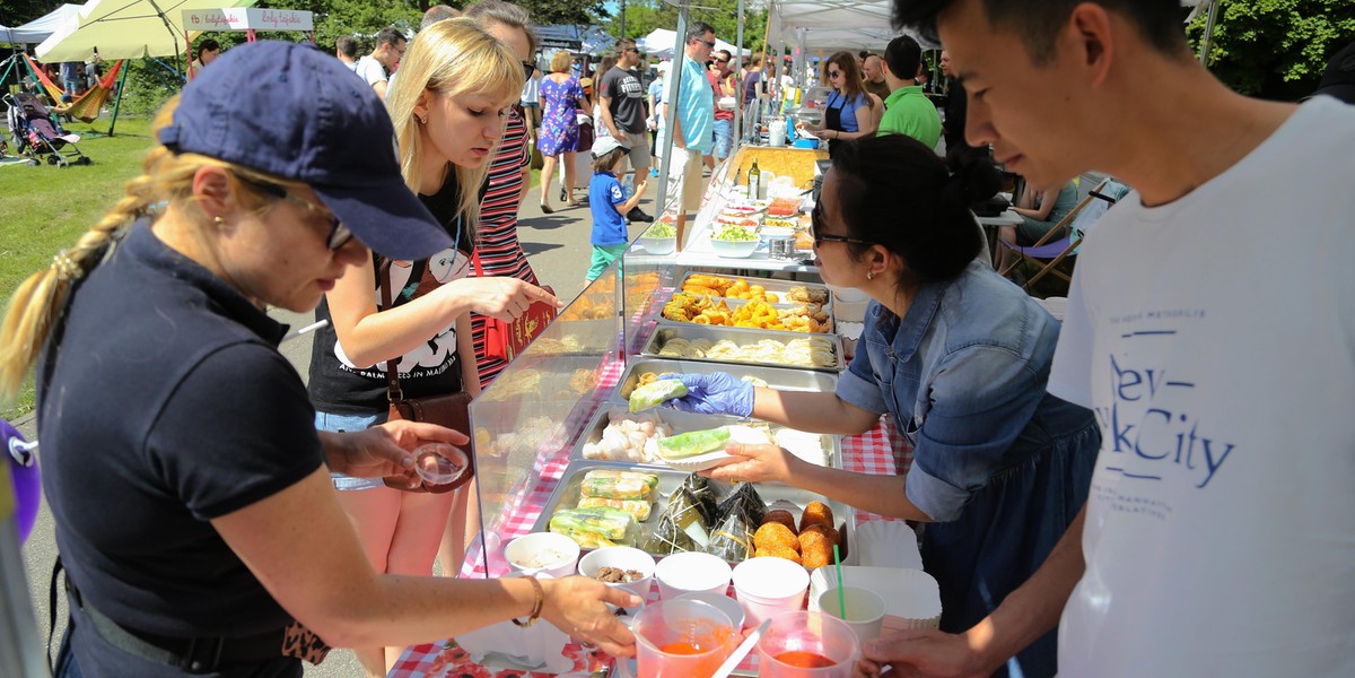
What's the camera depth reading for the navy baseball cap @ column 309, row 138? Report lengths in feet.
2.8 feet
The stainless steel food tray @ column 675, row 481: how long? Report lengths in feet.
1.6 feet
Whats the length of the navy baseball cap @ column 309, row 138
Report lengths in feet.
0.9 feet
